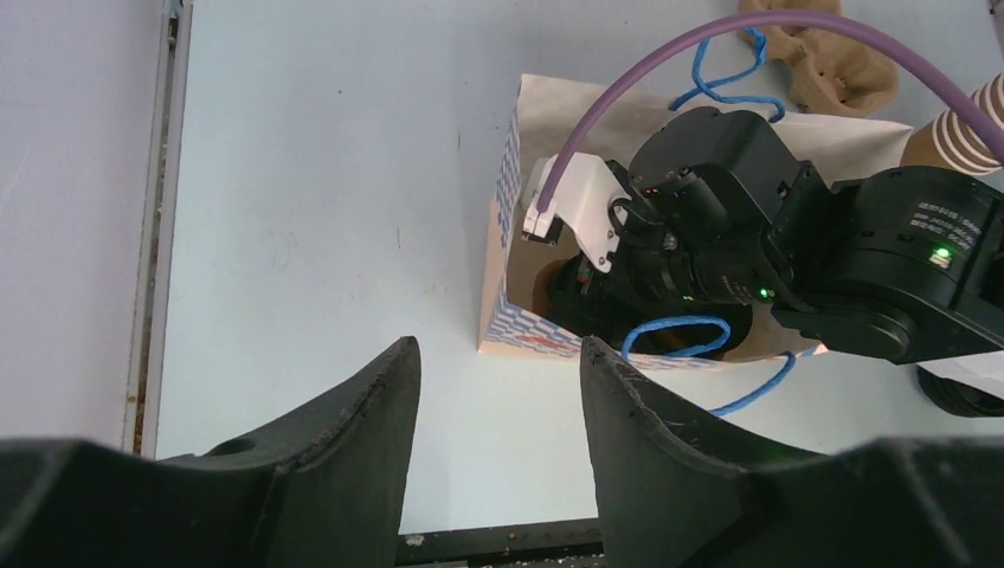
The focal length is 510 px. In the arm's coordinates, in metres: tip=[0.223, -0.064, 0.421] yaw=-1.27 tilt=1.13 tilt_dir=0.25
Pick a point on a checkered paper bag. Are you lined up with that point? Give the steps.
Checkered paper bag: at (851, 147)
Where the gripper would land if it went straight down: (465, 393)
Offset right in the picture: about 0.257 m
Offset up in the picture: about 0.157 m
Picture right, in the arm's axes = (cos(yaw), sin(yaw)) = (cos(-1.27), sin(-1.27)) = (0.296, -0.955)
Picture up, in the arm's axes = (-sin(yaw), cos(yaw)) = (0.955, 0.296)
Move = offset right * picture right + offset up * picture up = 0.257 * (0.296, -0.955) + 0.157 * (0.955, 0.296) = (0.226, -0.199) m
Target = tip + move = (0.223, -0.064) + (0.226, -0.199) = (0.449, -0.263) m
Distance to move = sqrt(0.226^2 + (-0.199)^2) = 0.301 m
Lined up (within 0.02 m)? 0.301 >= 0.02, so no
